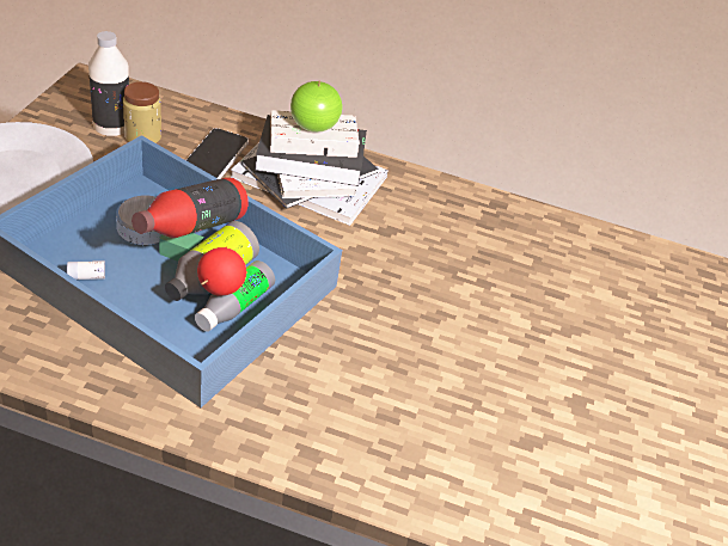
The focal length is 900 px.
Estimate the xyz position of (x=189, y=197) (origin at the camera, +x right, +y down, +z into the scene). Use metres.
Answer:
(-0.244, -0.105, 1.261)

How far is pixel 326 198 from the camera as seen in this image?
1488mm

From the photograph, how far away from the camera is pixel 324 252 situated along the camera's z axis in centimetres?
132.8

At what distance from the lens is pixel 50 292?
1245mm

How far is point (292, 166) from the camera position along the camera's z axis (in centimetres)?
146.6

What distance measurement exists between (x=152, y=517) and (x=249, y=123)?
0.876m

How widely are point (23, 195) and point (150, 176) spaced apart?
19.6cm

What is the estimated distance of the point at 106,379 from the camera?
46.71 inches

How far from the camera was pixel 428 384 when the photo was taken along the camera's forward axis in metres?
1.252

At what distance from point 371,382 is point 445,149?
1.785 meters

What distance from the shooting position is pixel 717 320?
4.675ft

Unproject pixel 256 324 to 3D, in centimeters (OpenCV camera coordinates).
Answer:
(-14.1, 6.7, 119.1)

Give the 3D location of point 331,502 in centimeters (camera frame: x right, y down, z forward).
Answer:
(-3.9, 27.7, 109.8)

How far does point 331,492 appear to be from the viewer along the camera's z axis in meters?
1.108

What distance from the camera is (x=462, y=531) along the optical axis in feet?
3.587
